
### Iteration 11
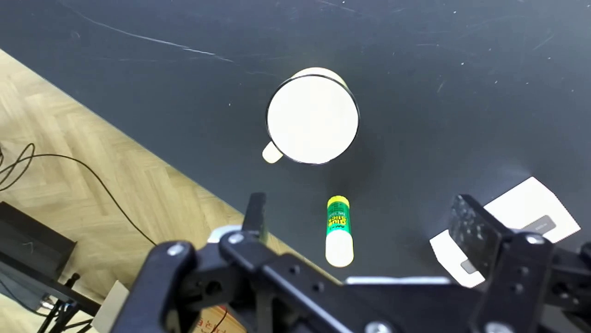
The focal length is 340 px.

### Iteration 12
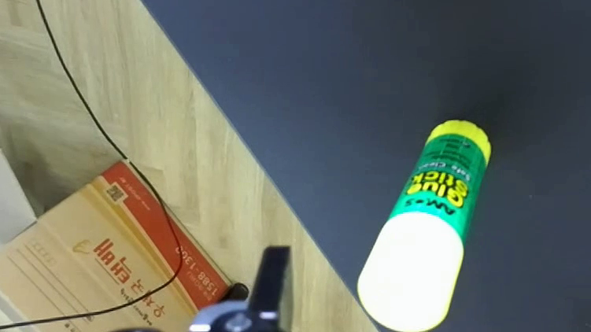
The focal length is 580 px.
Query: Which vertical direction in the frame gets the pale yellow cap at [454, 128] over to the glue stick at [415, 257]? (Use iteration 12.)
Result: Down.
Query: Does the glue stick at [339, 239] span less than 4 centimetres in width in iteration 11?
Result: Yes.
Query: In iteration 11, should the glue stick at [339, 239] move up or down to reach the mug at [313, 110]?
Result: Up.
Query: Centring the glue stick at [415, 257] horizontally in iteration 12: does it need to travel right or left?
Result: Left.
